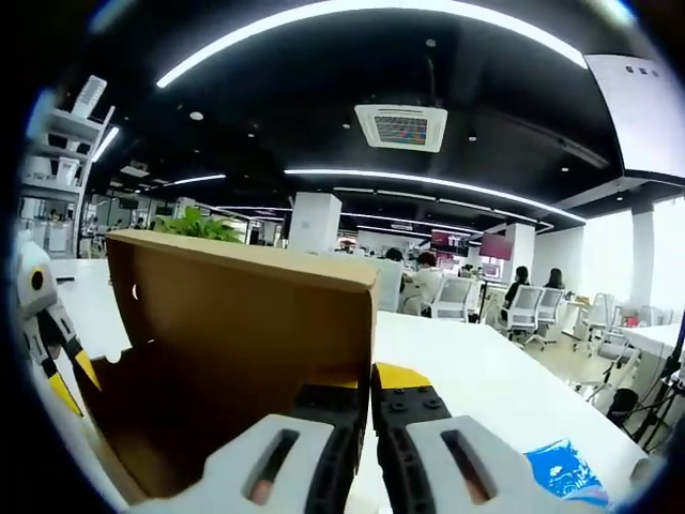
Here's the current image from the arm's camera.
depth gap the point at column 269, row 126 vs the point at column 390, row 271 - 151 centimetres
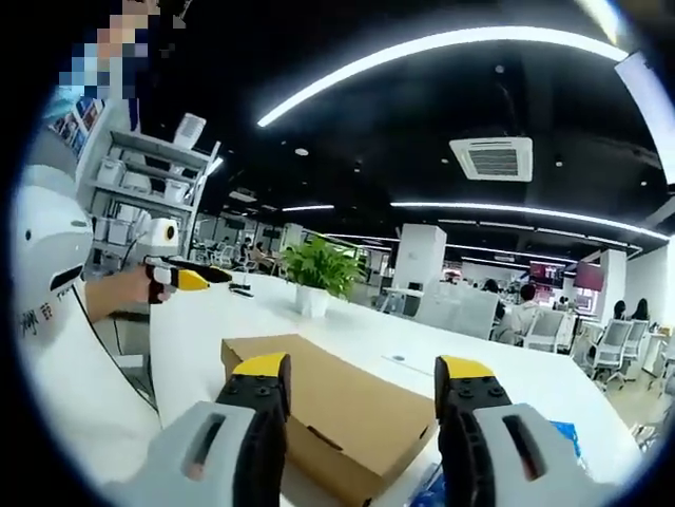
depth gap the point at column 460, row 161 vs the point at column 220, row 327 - 183 centimetres
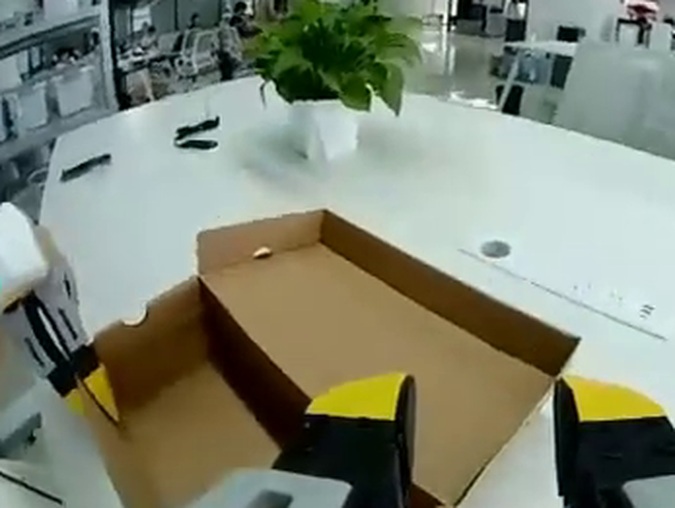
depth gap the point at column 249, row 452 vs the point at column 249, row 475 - 25 centimetres
